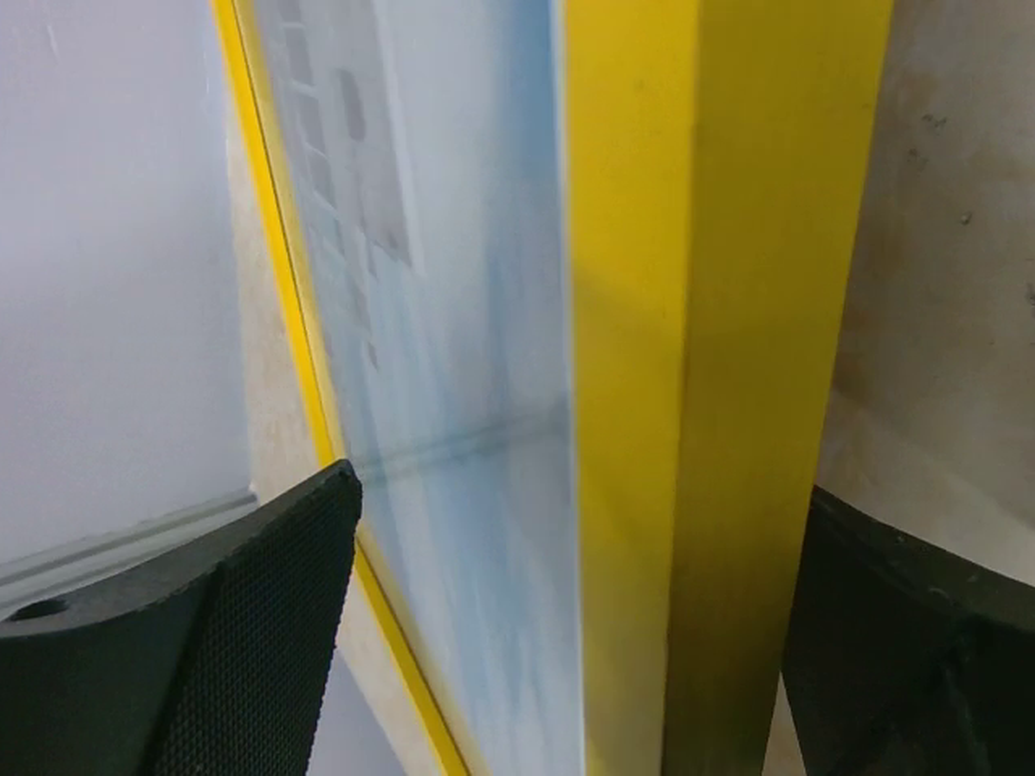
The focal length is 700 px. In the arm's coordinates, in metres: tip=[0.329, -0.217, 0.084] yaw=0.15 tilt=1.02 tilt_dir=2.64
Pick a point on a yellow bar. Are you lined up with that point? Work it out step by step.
Yellow bar: at (718, 88)
Spot straight below the gripper: (726, 421)
Error right in the image ~ 0.062 m
Error up in the image ~ 0.071 m
Image right, in the arm's axes = (cos(yaw), sin(yaw)) = (cos(0.15), sin(0.15)) = (0.989, 0.149)
Image up, in the arm's axes = (-sin(yaw), cos(yaw)) = (-0.149, 0.989)
Move = error right * image right + error up * image up = 0.062 * (0.989, 0.149) + 0.071 * (-0.149, 0.989) = (0.051, 0.079) m
New position = tip + move = (0.329, -0.217) + (0.051, 0.079) = (0.380, -0.138) m
Distance to move = sqrt(0.051**2 + 0.079**2) = 0.094 m
Lined up (within 0.02 m)? 0.094 >= 0.02, so no
